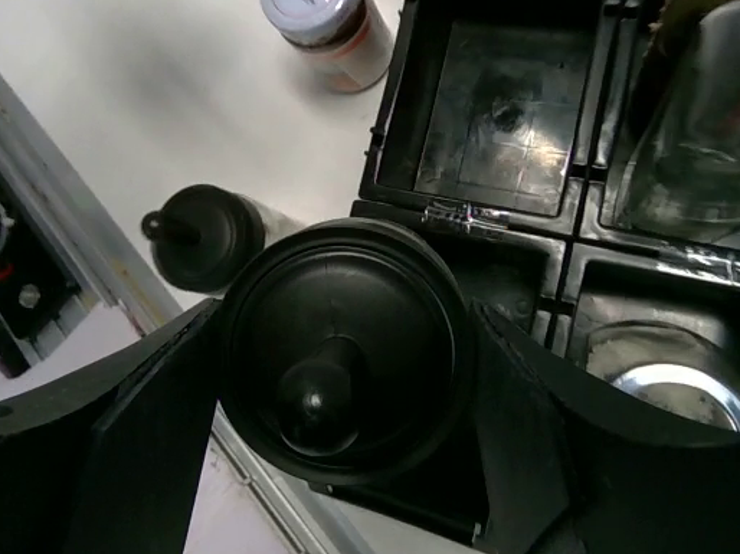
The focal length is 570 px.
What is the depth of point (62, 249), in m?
0.479
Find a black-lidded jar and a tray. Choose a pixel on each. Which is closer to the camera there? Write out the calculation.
Black-lidded jar: at (336, 327), depth ~ 12.6 cm
Tray: at (393, 111), depth ~ 32.6 cm
Depths: 12.6 < 32.6
Answer: black-lidded jar
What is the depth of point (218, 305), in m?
0.136
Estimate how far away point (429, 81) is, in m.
0.379
